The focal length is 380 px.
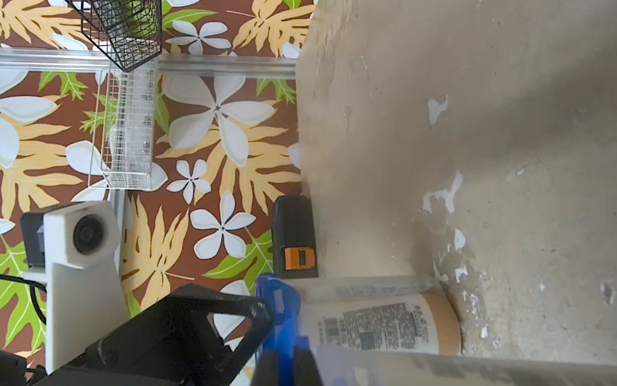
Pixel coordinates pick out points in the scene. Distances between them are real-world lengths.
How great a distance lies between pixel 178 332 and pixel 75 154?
74.1cm

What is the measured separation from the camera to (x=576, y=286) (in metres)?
0.21

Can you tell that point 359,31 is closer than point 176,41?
Yes

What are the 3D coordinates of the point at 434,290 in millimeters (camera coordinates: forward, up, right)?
(321, -70, 98)

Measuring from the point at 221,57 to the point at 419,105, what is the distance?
2.263ft

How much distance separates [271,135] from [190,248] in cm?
31.0

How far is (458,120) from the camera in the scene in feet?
0.95

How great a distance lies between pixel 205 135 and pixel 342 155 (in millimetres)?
454

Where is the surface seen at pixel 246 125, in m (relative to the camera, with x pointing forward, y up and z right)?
(0.926, 0.157, -0.155)

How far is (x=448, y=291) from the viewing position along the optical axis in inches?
12.47

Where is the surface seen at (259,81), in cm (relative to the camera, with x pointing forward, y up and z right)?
(95.2, 26.8, -12.6)

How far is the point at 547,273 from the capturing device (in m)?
0.22

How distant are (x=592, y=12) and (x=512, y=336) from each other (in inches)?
6.84

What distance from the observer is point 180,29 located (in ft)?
2.59

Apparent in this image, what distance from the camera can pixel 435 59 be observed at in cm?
31.4

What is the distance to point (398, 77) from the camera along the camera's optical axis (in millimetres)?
381

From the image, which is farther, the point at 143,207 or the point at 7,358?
the point at 143,207

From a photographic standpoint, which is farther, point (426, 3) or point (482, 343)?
point (426, 3)

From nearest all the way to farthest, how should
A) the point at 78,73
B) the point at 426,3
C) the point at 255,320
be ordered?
the point at 255,320 → the point at 426,3 → the point at 78,73

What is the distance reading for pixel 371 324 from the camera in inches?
11.39

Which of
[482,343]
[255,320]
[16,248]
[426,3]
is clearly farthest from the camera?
[16,248]

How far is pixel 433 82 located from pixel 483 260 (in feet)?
0.45

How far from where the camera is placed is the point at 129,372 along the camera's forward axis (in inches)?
8.58
